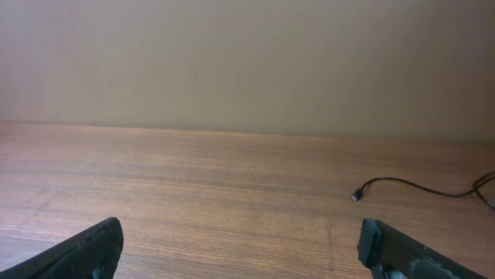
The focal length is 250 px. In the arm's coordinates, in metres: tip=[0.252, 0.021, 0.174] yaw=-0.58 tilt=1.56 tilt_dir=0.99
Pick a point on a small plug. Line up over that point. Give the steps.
Small plug: pixel (358, 194)
Going straight down, the gripper lands: below the picture
Offset right in the picture ≈ 0.181 m
Offset up in the picture ≈ 0.261 m
Picture right, in the arm's axes = (cos(yaw), sin(yaw)) = (cos(-0.58), sin(-0.58)) = (0.836, -0.548)
Picture up, in the arm's axes = (-sin(yaw), cos(yaw)) = (0.548, 0.836)
Move = offset right × picture right + offset up × picture up = 0.181 × (0.836, -0.548) + 0.261 × (0.548, 0.836) = (0.294, 0.119) m
Target = tip + move = (0.252, 0.021) + (0.294, 0.119) = (0.546, 0.140) m
Distance to move = √(0.294² + 0.119²) = 0.317 m
Lined up to begin with (within 0.02 m)? 0.317 ≥ 0.02, so no
